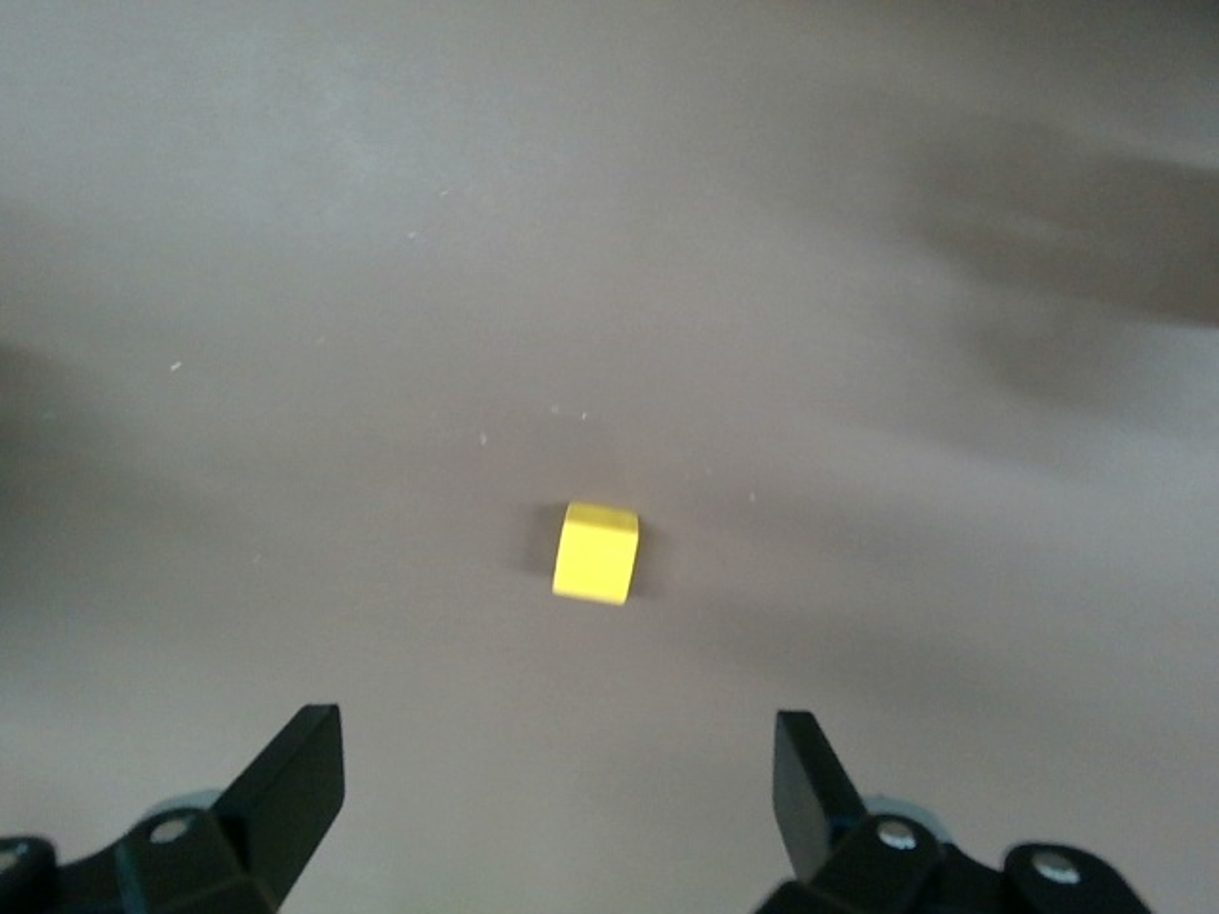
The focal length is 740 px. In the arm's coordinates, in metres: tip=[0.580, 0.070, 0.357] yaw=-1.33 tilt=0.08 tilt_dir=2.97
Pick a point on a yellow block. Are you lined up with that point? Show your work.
Yellow block: pixel (597, 555)
Going straight down, the gripper lands at: (609, 450)
Offset right in the image ≈ -0.007 m
Offset up in the image ≈ -0.061 m
Image right, in the arm's axes = (cos(yaw), sin(yaw)) = (cos(-1.33), sin(-1.33)) = (0.238, -0.971)
Image up, in the arm's axes = (-sin(yaw), cos(yaw)) = (0.971, 0.238)
Move = offset right × image right + offset up × image up = -0.007 × (0.238, -0.971) + (-0.061) × (0.971, 0.238) = (-0.061, -0.008) m
New position = tip + move = (0.580, 0.070) + (-0.061, -0.008) = (0.519, 0.062) m
Length of the move = √((-0.061)² + (-0.008)²) = 0.062 m
Lined up (within 0.02 m)? 0.062 ≥ 0.02, so no
